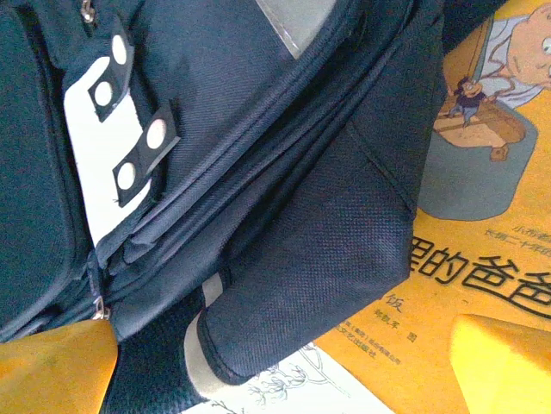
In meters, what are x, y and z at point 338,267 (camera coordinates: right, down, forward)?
(0.020, 0.020, 0.113)

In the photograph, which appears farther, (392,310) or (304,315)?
(392,310)

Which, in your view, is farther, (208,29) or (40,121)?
(40,121)

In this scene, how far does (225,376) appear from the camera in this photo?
0.403ft

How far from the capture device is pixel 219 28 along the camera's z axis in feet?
0.47

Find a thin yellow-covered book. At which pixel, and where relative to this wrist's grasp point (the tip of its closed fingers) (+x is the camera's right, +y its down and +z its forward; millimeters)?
(482, 172), offset (86, -50, 48)

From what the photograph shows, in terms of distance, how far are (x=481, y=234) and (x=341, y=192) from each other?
0.07 m

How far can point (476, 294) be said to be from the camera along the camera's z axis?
13.5cm

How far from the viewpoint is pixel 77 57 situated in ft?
0.68

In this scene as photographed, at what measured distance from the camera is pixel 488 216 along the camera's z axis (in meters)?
0.14

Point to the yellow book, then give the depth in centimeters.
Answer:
[482, 267], 13.6 centimeters

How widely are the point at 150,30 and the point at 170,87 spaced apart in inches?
1.71

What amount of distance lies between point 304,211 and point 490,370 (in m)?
0.07

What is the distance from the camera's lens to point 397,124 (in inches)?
4.52

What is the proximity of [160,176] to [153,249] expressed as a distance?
3.6 cm

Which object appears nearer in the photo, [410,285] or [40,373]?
[40,373]

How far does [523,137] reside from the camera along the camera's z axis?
0.14m

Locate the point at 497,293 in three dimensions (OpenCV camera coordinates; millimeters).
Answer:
(87, 34, 131)

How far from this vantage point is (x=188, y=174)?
0.462 ft
